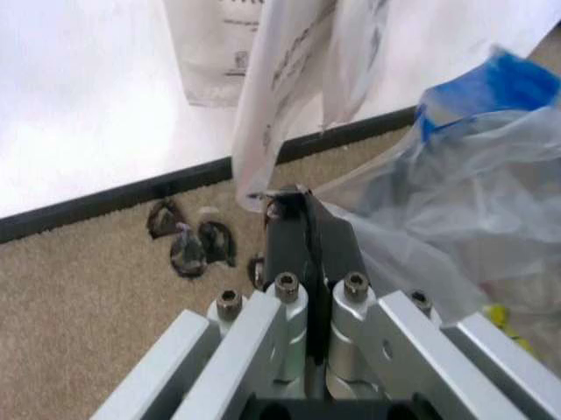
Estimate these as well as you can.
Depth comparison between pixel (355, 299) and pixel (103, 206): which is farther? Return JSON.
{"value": "pixel (103, 206)"}

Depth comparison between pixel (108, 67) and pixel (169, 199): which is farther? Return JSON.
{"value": "pixel (169, 199)"}

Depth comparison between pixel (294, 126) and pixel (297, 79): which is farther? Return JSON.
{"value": "pixel (294, 126)"}

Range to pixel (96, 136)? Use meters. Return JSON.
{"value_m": 0.376}

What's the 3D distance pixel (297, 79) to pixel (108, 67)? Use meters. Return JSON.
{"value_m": 0.207}

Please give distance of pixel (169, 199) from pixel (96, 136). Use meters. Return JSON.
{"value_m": 0.163}

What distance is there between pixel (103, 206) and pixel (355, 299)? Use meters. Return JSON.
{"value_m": 0.525}

